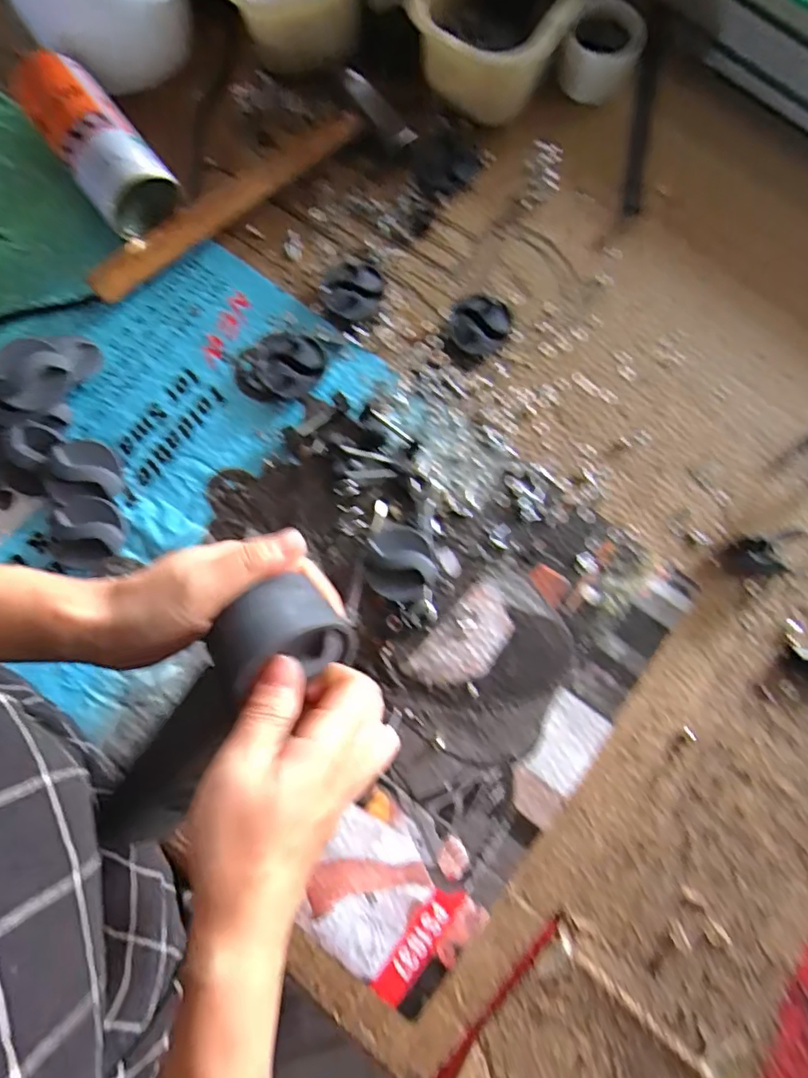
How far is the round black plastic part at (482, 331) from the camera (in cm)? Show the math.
Edges: (446, 326), (512, 326)
Actual size ≈ 5.8 cm
Size in pixels = 512 - 446 = 66 px
Focal length ≈ 580 px
Distance from the camera = focal length * actual size / size in pixels = 580 * 5.8 / 66 = 51.0 cm
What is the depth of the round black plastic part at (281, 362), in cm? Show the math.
Edges: (235, 366), (326, 366)
Actual size ≈ 7.7 cm
Size in pixels = 326 - 235 = 91 px
Distance from the camera = focal length * actual size / size in pixels = 580 * 7.7 / 91 = 49.1 cm
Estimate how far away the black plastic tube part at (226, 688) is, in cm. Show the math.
Edges: (96, 823), (325, 599)
Actual size ≈ 16.3 cm
Size in pixels = sqrt((325 - 96)^2 + (823 - 599)^2) = 320 px
Distance from the camera = focal length * actual size / size in pixels = 580 * 16.3 / 320 = 29.5 cm
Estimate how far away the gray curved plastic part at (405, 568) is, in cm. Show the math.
Edges: (399, 524), (399, 603)
Actual size ≈ 6.1 cm
Size in pixels = 603 - 524 = 79 px
Distance from the camera = focal length * actual size / size in pixels = 580 * 6.1 / 79 = 44.8 cm
